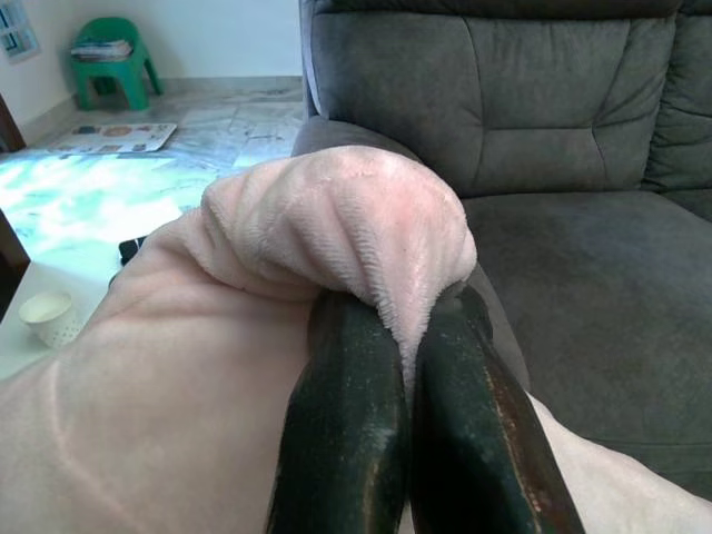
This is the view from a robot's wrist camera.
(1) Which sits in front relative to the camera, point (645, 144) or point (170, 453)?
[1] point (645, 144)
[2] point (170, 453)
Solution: [2]
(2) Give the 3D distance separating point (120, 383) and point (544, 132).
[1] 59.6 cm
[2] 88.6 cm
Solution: [2]
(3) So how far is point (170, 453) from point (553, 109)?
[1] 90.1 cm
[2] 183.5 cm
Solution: [1]
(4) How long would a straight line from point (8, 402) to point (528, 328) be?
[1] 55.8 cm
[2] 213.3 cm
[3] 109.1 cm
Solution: [1]
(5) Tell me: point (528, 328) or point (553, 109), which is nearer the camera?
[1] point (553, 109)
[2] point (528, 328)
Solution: [2]
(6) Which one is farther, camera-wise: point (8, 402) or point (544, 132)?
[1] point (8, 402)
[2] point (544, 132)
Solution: [2]
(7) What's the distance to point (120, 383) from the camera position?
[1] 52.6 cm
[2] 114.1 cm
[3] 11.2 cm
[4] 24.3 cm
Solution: [3]
